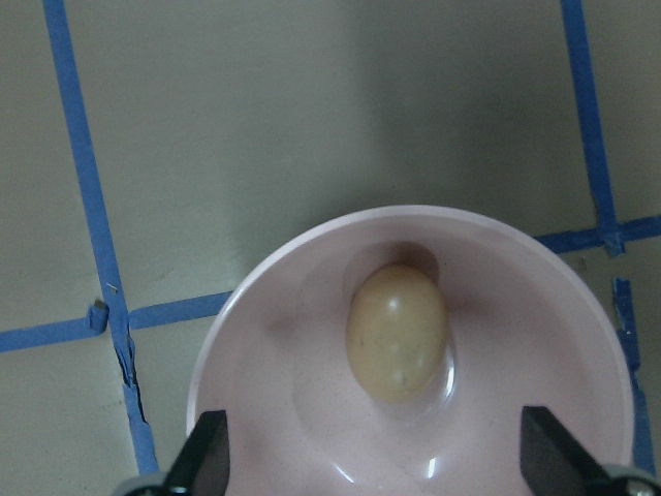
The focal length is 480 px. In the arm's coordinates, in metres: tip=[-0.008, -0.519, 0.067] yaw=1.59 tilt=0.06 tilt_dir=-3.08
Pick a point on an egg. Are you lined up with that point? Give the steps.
Egg: at (398, 330)
Going straight down, the gripper lands at: (363, 386)
Offset right in the image ≈ 0.013 m
Offset up in the image ≈ 0.025 m
Image right, in the arm's axes = (cos(yaw), sin(yaw)) = (cos(1.59), sin(1.59)) = (-0.019, 1.000)
Image up, in the arm's axes = (-sin(yaw), cos(yaw)) = (-1.000, -0.019)
Move = offset right × image right + offset up × image up = 0.013 × (-0.019, 1.000) + 0.025 × (-1.000, -0.019) = (-0.025, 0.013) m
Target = tip + move = (-0.008, -0.519) + (-0.025, 0.013) = (-0.033, -0.506) m
Length of the move = √((-0.025)² + 0.013²) = 0.028 m
Lined up (within 0.02 m)? 0.028 ≥ 0.02, so no
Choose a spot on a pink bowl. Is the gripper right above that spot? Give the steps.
Pink bowl: at (535, 343)
Going straight down, the gripper lands at: (363, 386)
Offset right in the image ≈ 0.067 m
Offset up in the image ≈ 0.019 m
Image right, in the arm's axes = (cos(yaw), sin(yaw)) = (cos(1.59), sin(1.59)) = (-0.019, 1.000)
Image up, in the arm's axes = (-sin(yaw), cos(yaw)) = (-1.000, -0.019)
Move = offset right × image right + offset up × image up = 0.067 × (-0.019, 1.000) + 0.019 × (-1.000, -0.019) = (-0.020, 0.067) m
Target = tip + move = (-0.008, -0.519) + (-0.020, 0.067) = (-0.028, -0.452) m
Length of the move = √((-0.020)² + 0.067²) = 0.070 m
Lined up (within 0.02 m)? 0.070 ≥ 0.02, so no
